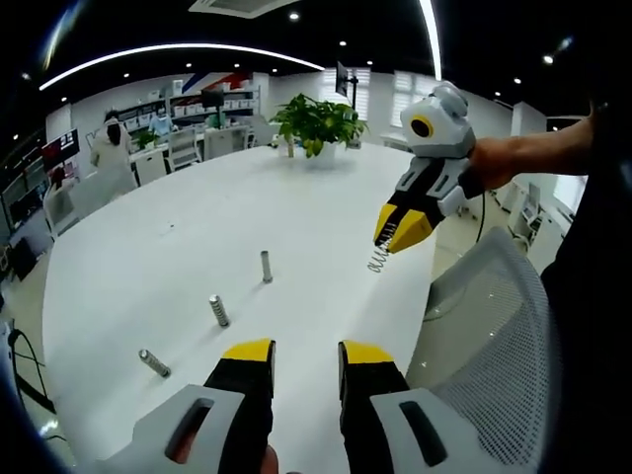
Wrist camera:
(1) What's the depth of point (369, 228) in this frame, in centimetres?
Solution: 48.3 centimetres
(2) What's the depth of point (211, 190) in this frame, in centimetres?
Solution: 65.9 centimetres
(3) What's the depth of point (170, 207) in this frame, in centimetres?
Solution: 55.2 centimetres
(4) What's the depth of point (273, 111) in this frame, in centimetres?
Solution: 591.0 centimetres
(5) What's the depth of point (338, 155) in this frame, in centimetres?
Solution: 115.9 centimetres
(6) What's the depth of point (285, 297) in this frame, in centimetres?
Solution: 30.9 centimetres
